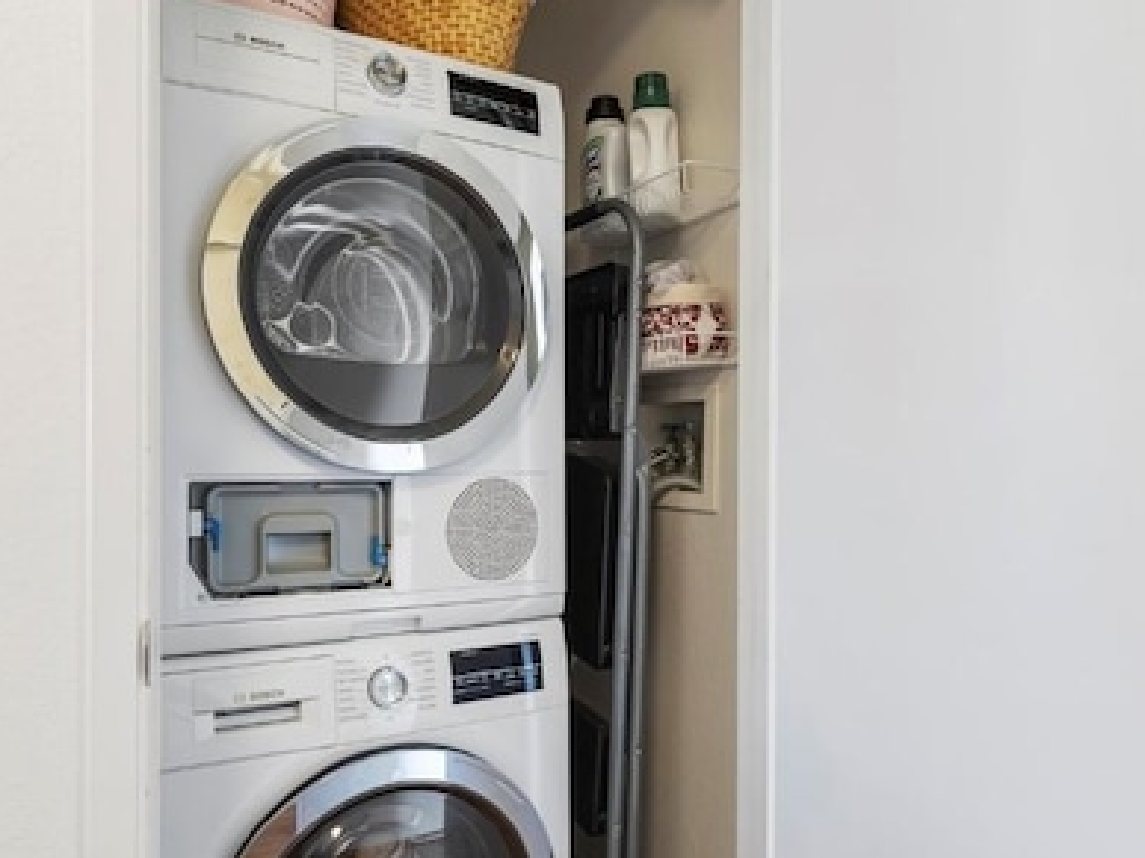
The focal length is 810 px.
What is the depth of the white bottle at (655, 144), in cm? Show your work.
Edge pixels: (652, 70), (657, 219)
True size ≈ 24.7 cm
Apparent size = √((657 − 652)² + (219 − 70)²) = 149 px
Depth = focal length × true size / apparent size = 810 × 24.7 / 149 = 134.3 cm
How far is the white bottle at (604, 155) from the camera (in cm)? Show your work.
Edge pixels: (604, 93), (604, 200)
True size ≈ 18.7 cm
Apparent size = 200 − 93 = 107 px
Depth = focal length × true size / apparent size = 810 × 18.7 / 107 = 141.6 cm
